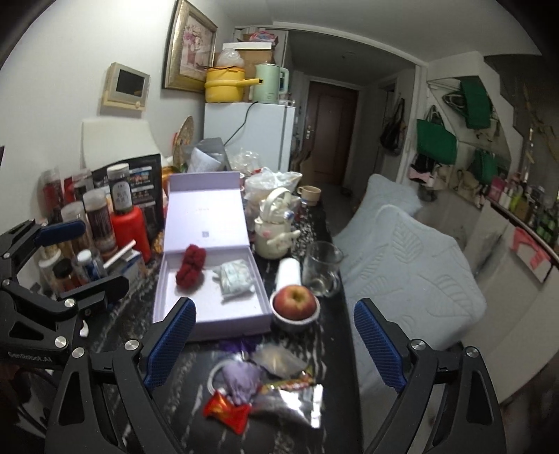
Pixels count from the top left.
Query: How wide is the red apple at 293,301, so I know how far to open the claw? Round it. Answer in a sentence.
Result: I'd say 8 cm.
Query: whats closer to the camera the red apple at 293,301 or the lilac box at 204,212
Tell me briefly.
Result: the red apple
